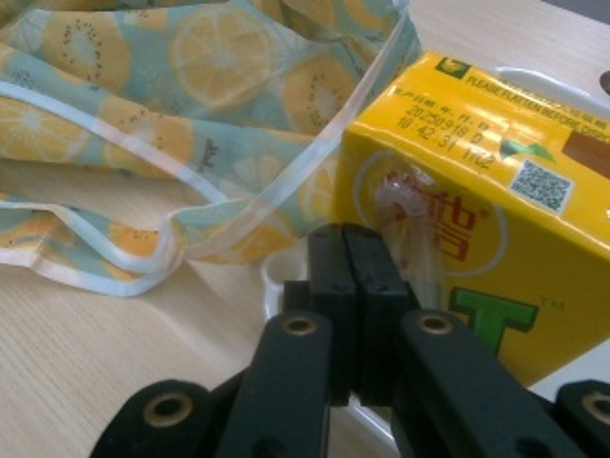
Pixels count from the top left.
Let me know the depth of the yellow juice carton at pixel 517,212. (Unit: centimeters) Answer: 8.5 centimeters
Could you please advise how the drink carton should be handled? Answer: Grip gently, without squeezing it
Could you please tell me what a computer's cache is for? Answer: A cache keeps frequently used data close at hand so the computer can get to it faster.
how far away is the surface at 162,376 from the yellow juice carton at pixel 517,212
(Unit: centimeters) Answer: 14.1 centimeters
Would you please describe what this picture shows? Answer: A black gripper reaches toward a yellow drink carton with a clear-wrapped straw, beside a fruit-patterned bag or cloth on a light wooden surface.
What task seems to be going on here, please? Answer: Possibly grasping the wrapped straw
